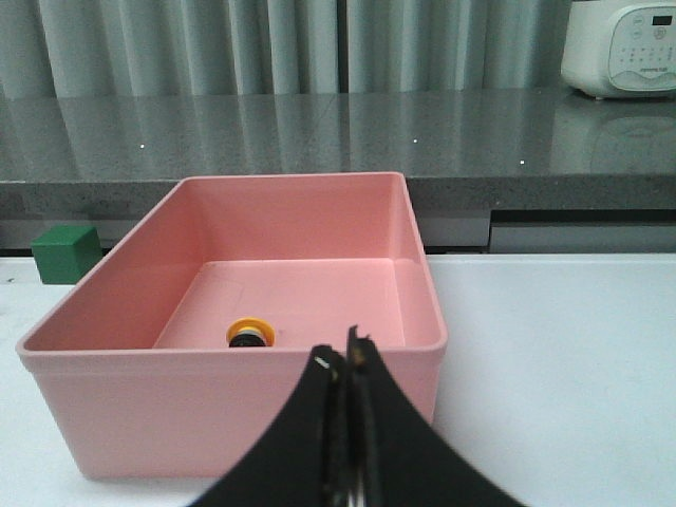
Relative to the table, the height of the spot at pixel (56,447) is 0.0 cm.
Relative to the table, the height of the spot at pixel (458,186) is 8.3 cm.
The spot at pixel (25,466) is 0.0 cm above the table.
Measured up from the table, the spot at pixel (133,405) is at 6.5 cm.
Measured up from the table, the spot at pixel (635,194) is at 7.2 cm.
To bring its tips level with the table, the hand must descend 19.4 cm.
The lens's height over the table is 27.2 cm.
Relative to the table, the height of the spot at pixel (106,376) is 8.7 cm.
